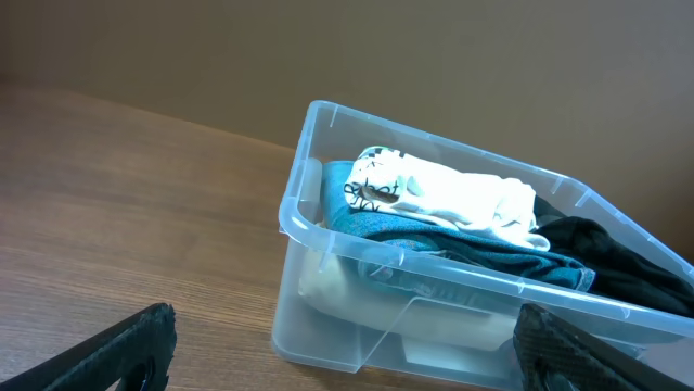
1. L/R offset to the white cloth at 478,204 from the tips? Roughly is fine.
The lateral move that lines the hand up with the white cloth at 478,204 is 10 centimetres right.
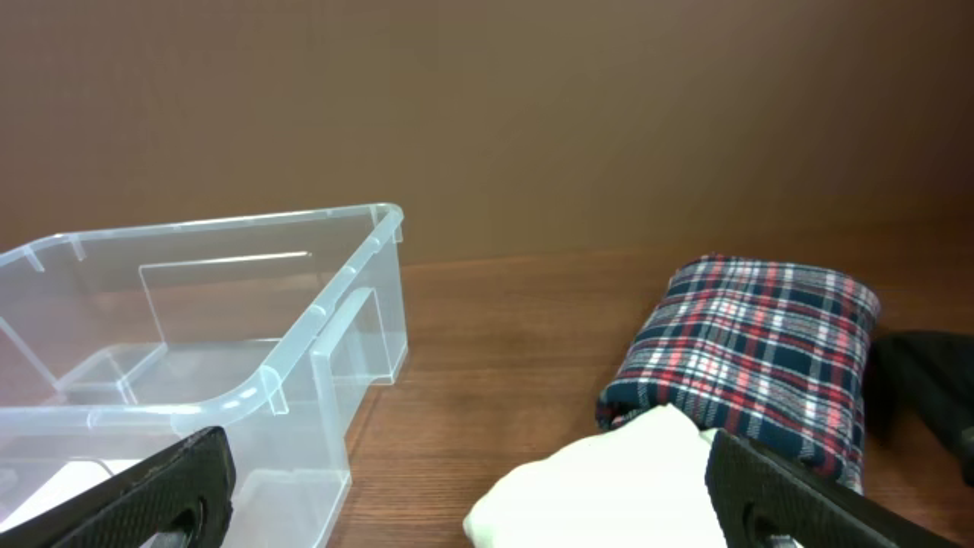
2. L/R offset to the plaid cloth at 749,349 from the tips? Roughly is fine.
The lateral move that lines the hand up with the plaid cloth at 749,349 is 17 centimetres right.
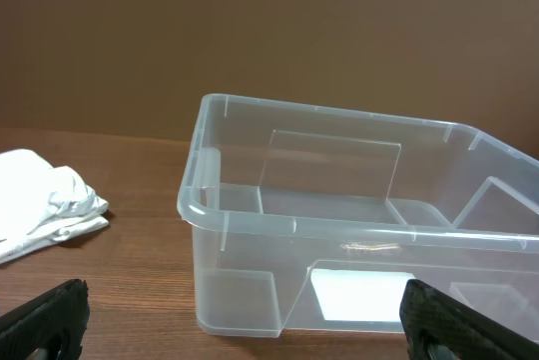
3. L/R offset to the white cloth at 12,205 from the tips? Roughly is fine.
The lateral move that lines the hand up with the white cloth is 24 centimetres left.
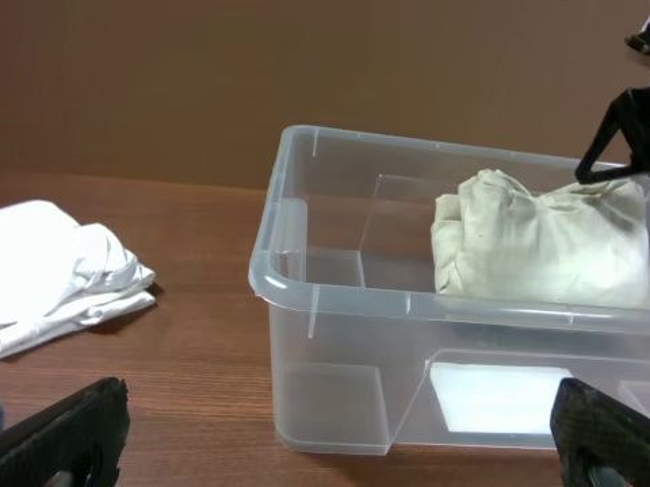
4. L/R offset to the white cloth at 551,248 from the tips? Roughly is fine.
The lateral move that lines the hand up with the white cloth at 551,248 is 18 centimetres right.
